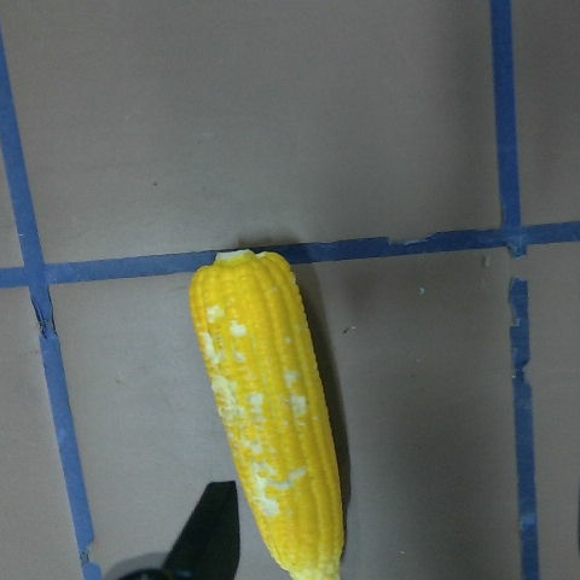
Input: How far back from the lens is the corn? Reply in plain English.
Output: Roughly 24.5 cm from the viewpoint.
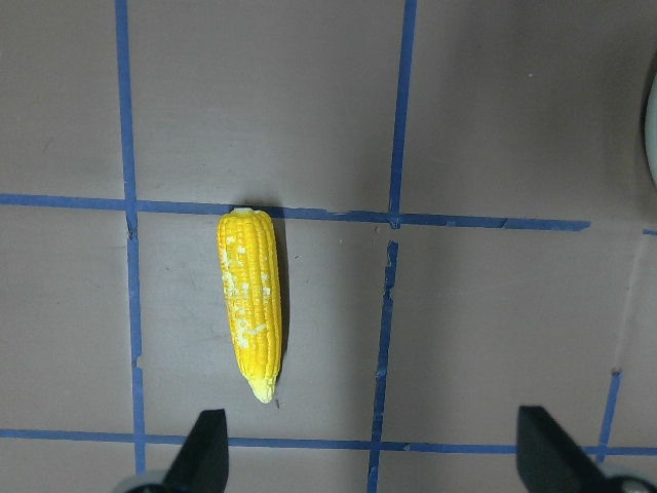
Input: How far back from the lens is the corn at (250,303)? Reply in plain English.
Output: Roughly 40.7 cm from the viewpoint.
